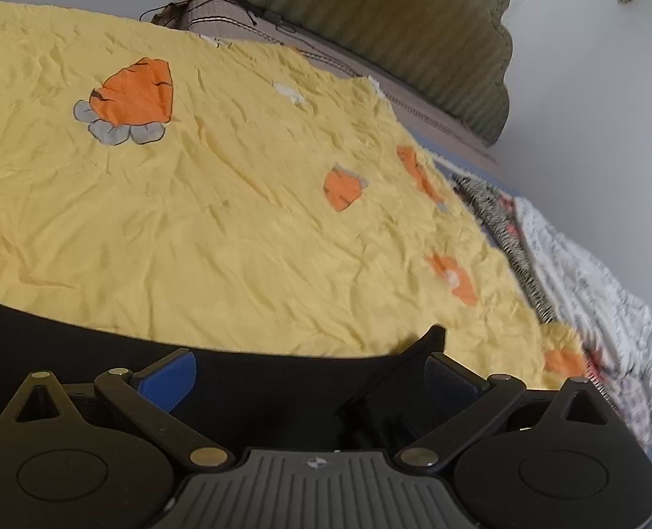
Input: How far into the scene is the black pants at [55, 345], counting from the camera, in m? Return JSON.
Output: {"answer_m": 0.144}
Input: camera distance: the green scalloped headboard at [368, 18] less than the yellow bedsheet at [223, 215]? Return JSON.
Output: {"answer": false}
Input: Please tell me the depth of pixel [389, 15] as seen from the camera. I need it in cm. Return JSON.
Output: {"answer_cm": 112.9}
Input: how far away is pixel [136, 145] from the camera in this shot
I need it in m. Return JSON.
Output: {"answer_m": 0.269}
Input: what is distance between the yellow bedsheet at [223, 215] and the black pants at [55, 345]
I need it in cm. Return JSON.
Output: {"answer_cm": 16.8}
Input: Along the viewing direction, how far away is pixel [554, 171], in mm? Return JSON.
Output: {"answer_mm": 1620}
